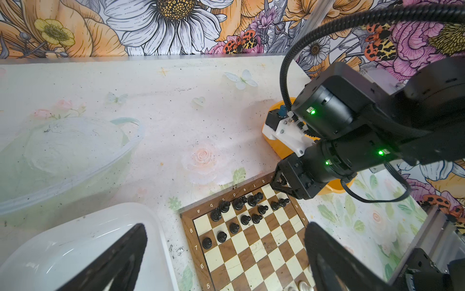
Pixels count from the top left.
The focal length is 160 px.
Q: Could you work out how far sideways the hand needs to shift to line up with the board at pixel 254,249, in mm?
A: right: 50 millimetres
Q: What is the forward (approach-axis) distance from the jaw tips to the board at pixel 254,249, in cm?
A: 11.6 centimetres
